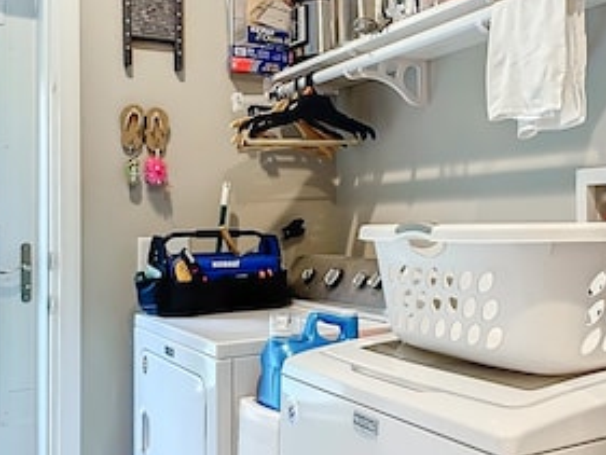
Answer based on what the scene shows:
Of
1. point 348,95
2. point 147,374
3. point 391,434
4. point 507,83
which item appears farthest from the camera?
point 348,95

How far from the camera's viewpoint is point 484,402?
987 mm

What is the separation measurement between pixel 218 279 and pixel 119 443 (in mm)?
668

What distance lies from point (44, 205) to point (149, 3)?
76 cm

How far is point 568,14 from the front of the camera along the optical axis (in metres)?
1.45

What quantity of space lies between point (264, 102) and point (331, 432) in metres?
1.63

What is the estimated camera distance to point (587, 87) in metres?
1.67

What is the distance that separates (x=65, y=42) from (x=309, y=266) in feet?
3.57

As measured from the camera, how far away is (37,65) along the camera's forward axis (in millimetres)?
2454

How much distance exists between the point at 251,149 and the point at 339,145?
326 mm

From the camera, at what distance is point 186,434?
1860 millimetres

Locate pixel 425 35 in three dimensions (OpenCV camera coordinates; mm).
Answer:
(335, -517, 1858)

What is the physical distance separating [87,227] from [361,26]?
1.09m

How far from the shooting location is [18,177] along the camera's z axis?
2.44 meters

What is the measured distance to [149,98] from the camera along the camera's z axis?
96.6 inches

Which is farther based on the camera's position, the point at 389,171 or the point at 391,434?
the point at 389,171

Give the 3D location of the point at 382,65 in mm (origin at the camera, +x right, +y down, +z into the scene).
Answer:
(253, -501, 2154)

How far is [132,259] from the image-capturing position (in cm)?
244

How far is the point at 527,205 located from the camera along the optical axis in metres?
1.85

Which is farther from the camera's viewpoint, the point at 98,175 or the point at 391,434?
the point at 98,175

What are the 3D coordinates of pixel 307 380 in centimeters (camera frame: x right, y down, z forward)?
(1, 28, 130)

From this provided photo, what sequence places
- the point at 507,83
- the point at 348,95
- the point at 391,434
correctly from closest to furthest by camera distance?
the point at 391,434 < the point at 507,83 < the point at 348,95

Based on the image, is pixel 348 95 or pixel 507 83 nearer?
pixel 507 83
